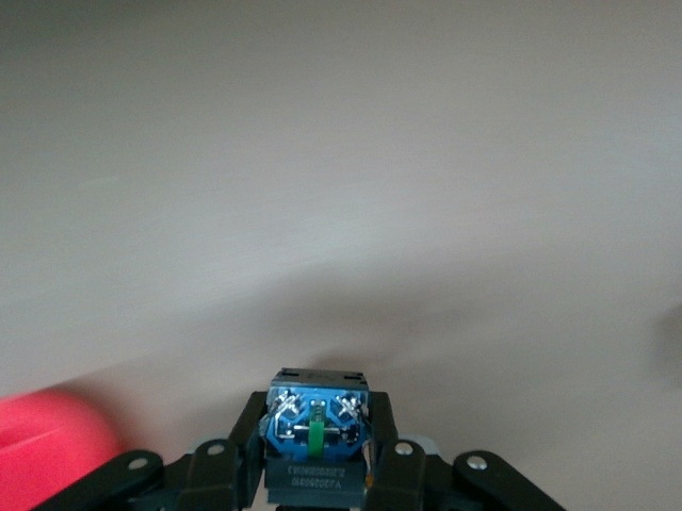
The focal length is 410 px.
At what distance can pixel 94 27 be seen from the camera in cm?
21.0

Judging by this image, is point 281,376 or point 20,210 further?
point 20,210

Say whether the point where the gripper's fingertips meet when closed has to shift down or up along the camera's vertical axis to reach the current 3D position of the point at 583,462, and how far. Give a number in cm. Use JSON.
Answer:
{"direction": "down", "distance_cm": 4.0}

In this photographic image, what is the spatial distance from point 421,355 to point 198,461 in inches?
4.93

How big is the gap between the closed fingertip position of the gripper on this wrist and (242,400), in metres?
0.059

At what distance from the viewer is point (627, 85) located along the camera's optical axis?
214 millimetres

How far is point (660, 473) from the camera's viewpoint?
20.7cm

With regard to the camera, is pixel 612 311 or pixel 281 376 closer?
pixel 281 376

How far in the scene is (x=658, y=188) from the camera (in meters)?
0.212

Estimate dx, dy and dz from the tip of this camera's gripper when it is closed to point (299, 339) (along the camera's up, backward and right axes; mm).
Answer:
(23, -43, -12)

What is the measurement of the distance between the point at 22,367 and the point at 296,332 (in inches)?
5.37

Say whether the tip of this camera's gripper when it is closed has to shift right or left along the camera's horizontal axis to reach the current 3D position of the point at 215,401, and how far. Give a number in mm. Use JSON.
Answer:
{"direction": "left", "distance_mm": 54}

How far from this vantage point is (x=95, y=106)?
0.209 metres

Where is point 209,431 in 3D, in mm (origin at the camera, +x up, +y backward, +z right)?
(-86, -205, -67)

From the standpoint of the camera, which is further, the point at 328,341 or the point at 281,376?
the point at 328,341

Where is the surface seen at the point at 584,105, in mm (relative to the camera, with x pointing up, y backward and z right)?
(80, -213, 125)

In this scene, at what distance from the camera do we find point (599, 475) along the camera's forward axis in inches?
8.11

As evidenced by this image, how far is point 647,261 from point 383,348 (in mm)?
144

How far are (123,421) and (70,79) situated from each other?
0.576 ft

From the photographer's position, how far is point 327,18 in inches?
8.42

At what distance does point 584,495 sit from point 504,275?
0.385 feet

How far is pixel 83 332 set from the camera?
0.204 metres

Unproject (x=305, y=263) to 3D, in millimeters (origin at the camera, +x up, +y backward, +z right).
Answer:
(-2, -208, -20)

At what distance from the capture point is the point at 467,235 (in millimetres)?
210

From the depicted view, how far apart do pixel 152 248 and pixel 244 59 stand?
10.8 centimetres
